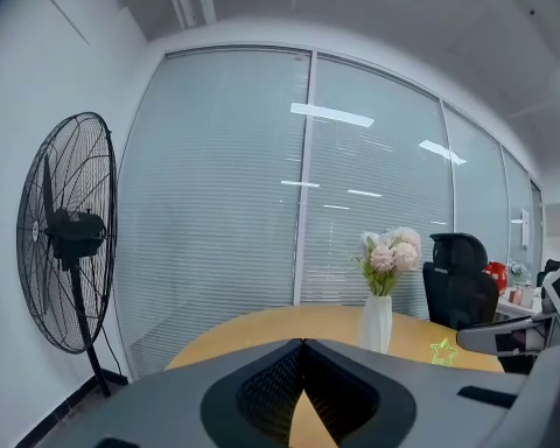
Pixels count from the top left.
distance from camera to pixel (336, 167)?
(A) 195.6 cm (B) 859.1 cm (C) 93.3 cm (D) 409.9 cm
C

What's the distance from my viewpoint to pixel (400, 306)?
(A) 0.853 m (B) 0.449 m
A

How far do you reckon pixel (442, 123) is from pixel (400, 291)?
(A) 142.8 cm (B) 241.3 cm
A

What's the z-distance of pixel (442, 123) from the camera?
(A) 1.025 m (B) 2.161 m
A

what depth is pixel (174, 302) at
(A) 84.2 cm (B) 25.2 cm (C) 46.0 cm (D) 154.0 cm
A

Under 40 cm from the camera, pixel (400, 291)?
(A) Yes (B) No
B

